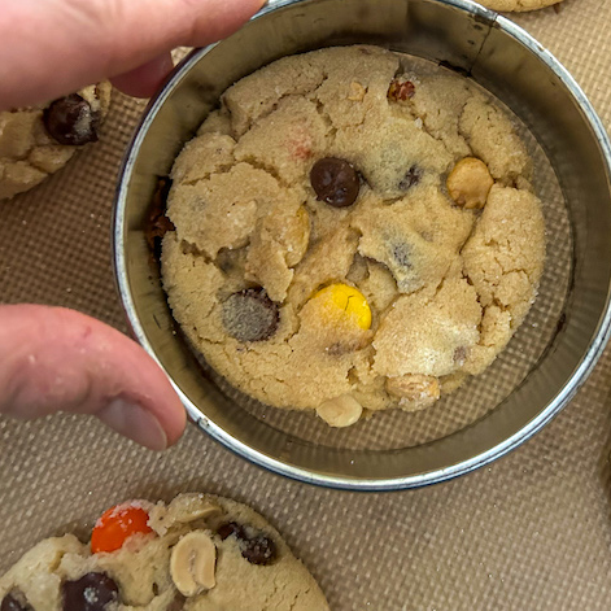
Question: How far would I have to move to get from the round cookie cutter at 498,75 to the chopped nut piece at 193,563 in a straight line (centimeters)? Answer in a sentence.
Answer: The actual distance between the round cookie cutter at 498,75 and the chopped nut piece at 193,563 is close to 11.6 cm.

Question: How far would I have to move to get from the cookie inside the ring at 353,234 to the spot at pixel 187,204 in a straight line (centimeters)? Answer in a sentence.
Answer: The actual distance between the cookie inside the ring at 353,234 and the spot at pixel 187,204 is close to 3.4 cm.

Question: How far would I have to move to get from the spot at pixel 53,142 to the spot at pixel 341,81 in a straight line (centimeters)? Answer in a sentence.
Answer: The actual distance between the spot at pixel 53,142 and the spot at pixel 341,81 is close to 6.0 cm.

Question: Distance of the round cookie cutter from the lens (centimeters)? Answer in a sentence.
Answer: The estimated depth of the round cookie cutter from the camera is 21.2 cm.

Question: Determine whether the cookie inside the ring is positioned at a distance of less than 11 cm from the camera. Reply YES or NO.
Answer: NO

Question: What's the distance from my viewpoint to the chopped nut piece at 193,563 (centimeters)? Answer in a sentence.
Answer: The chopped nut piece at 193,563 has a depth from the camera of 20.3 cm.

